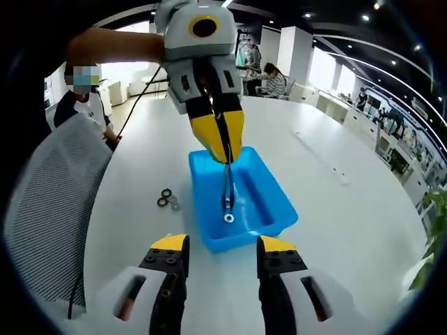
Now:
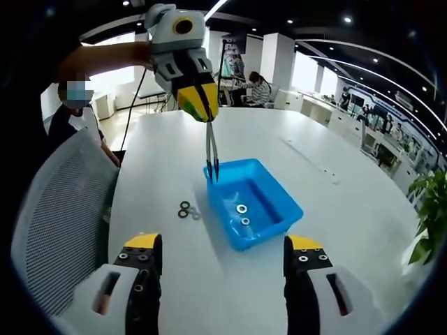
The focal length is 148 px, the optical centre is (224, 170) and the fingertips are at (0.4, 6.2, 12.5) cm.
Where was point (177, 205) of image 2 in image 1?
[159, 192]
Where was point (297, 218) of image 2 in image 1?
[290, 223]
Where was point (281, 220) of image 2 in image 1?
[273, 222]
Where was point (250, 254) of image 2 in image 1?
[228, 257]
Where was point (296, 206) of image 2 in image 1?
[291, 208]
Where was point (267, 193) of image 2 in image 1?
[261, 189]
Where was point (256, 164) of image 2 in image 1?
[252, 153]
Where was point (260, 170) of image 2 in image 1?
[256, 161]
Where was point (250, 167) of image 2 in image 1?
[245, 157]
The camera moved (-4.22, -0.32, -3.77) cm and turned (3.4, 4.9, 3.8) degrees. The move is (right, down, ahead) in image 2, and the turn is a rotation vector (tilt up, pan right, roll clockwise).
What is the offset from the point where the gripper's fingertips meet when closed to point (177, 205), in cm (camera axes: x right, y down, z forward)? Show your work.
Same point in image 1: (159, 192)
Lens distortion: too large to triangulate
Depth ~ 26.8 cm
Right of the camera ~ -9.0 cm
Down from the camera ~ 6.6 cm
Offset = (right, down, depth) - fingertips = (-9.0, 6.6, 26.8) - (0.4, 6.2, 12.5) = (-9.4, 0.4, 14.3) cm
If I closed now, would that point be between the fingertips? no
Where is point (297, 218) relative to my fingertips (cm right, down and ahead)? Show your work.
Same point in image 1: (290, 223)
Lens distortion: too large to triangulate
Depth ~ 20.0 cm
Right of the camera ~ 11.2 cm
Down from the camera ~ 7.5 cm
Offset = (right, down, depth) - fingertips = (11.2, 7.5, 20.0) - (0.4, 6.2, 12.5) = (10.8, 1.3, 7.5) cm
If I closed now, would that point be between the fingertips? no
